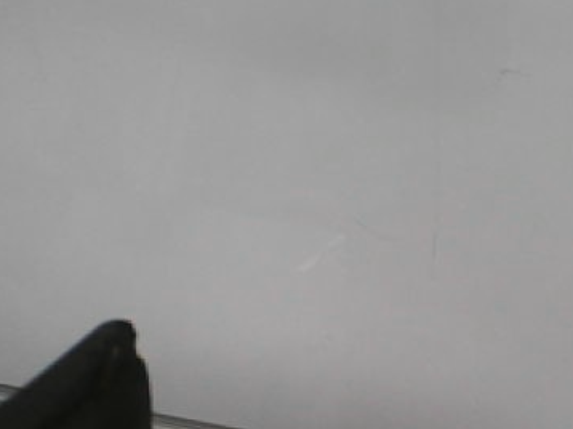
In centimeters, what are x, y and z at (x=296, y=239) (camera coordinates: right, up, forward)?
(0.6, -1.3, 41.4)

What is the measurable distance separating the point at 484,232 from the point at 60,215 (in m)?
0.22

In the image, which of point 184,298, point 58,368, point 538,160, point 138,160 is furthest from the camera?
point 184,298

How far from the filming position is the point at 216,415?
486 millimetres

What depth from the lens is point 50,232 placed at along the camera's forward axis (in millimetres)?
445

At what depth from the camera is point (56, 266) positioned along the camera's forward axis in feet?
1.49

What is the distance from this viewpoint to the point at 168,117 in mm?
396

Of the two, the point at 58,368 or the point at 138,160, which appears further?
the point at 138,160

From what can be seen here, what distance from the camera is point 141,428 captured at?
11.6 cm

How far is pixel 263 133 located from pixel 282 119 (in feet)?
0.04

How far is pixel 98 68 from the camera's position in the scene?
1.286 feet

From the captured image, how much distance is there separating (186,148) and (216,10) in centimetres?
7.4

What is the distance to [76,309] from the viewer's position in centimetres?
46.7

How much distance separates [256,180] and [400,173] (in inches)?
2.90

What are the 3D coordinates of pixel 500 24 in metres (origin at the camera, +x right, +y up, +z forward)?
(0.095, 0.084, 0.339)

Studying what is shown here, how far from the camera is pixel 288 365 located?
1.496 feet

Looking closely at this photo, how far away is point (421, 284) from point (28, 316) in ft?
0.75

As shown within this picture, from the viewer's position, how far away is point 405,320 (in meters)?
0.42

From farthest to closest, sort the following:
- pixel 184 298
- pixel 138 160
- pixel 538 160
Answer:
pixel 184 298 → pixel 138 160 → pixel 538 160

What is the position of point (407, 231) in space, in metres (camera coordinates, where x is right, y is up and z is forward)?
(0.061, -0.009, 0.397)

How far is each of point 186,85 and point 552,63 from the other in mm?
174

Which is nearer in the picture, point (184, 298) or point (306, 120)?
point (306, 120)

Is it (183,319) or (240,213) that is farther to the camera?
(183,319)
